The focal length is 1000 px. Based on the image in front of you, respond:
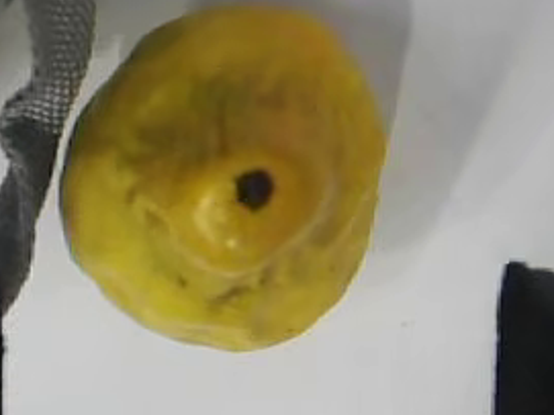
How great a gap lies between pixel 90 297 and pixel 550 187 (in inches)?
4.95

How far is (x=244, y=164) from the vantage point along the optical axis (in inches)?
7.16

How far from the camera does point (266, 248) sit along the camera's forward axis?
18.9 centimetres

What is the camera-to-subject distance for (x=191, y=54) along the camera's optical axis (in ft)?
0.654

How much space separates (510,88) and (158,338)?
0.115m

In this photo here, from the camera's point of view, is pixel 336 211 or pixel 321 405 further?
pixel 321 405

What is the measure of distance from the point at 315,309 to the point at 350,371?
4.9cm

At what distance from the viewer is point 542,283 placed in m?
0.115

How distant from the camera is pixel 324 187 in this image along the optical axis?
20.1 centimetres

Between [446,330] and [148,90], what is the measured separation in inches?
4.33

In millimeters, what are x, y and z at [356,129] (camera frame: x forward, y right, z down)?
(215, 17, -17)

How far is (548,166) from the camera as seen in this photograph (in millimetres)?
251

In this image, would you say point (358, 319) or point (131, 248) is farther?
point (358, 319)

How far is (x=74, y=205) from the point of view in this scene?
211 mm

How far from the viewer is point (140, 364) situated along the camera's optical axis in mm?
280

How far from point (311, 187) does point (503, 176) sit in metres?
0.077

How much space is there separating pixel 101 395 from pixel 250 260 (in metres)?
0.113

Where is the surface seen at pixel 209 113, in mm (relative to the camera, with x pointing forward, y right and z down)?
(190, -13, -18)

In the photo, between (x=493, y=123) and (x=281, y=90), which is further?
(x=493, y=123)

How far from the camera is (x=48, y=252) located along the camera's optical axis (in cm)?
27.7

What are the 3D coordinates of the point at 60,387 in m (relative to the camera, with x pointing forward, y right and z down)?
(0.286, -0.061, 0.050)
